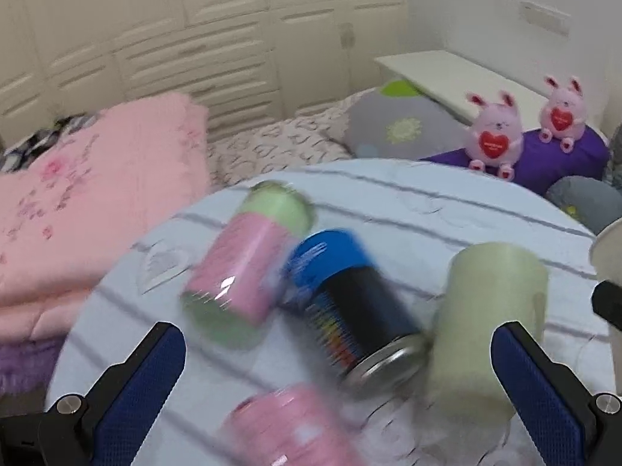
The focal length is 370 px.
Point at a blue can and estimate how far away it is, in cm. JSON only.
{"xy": [372, 342], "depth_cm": 20.5}
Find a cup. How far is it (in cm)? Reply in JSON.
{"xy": [495, 283], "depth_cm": 21.4}
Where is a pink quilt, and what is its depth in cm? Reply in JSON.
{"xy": [41, 233], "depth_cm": 65.0}
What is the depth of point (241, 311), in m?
0.236
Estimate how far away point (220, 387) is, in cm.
24.3
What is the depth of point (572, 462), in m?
0.055
